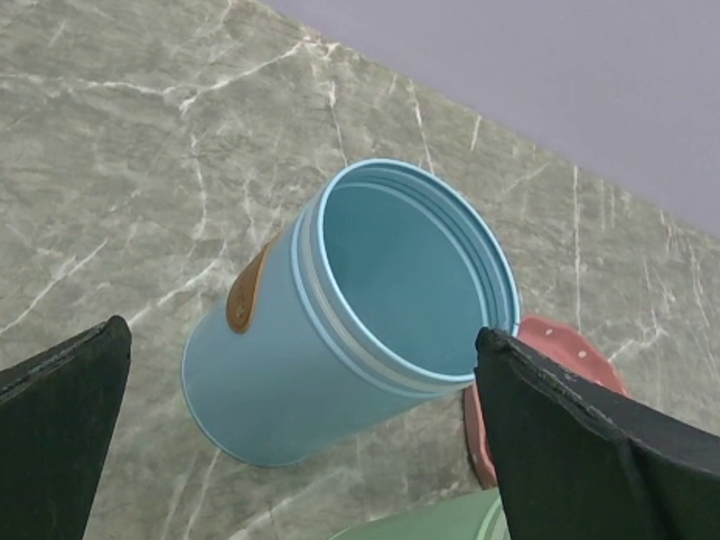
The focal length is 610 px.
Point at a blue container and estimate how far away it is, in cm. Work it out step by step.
Pixel: (386, 276)
Edge pixels: (235, 455), (469, 207)
Size in the image = sqrt((469 - 235)**2 + (455 - 207)**2) = 341 px
Actual size ~ 18.1 cm
Depth = focal length * actual size / size in the image = 610 * 18.1 / 341 = 32.4 cm
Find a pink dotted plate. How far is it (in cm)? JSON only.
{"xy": [555, 340], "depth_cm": 51.1}
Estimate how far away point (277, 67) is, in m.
0.51
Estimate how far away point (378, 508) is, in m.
0.37
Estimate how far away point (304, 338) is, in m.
0.25
